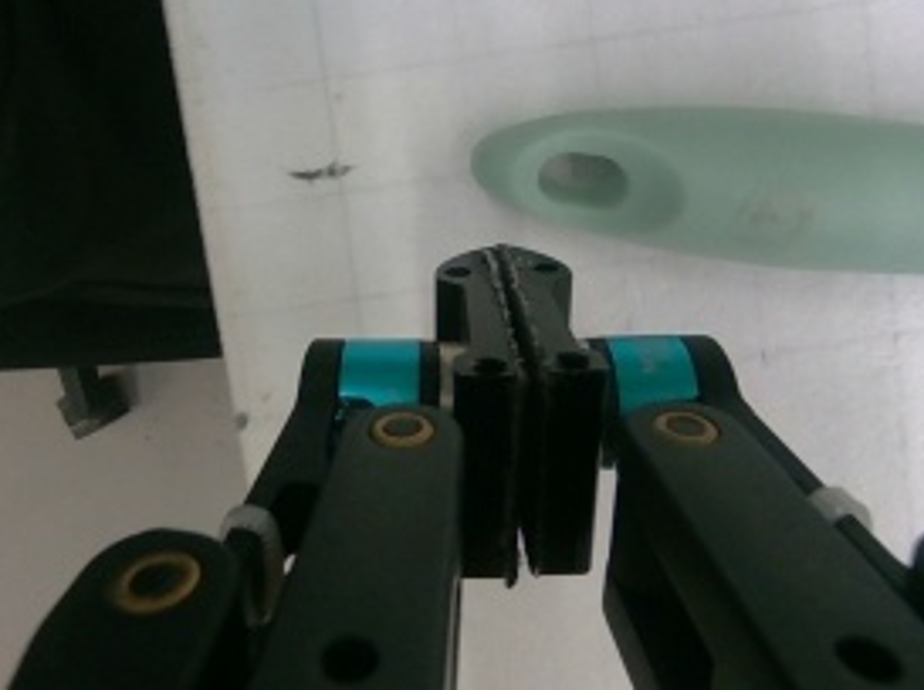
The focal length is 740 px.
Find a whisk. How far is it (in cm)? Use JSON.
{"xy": [820, 191], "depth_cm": 10.8}
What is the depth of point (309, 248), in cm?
13.6
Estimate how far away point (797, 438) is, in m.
0.136
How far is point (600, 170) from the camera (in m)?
0.119
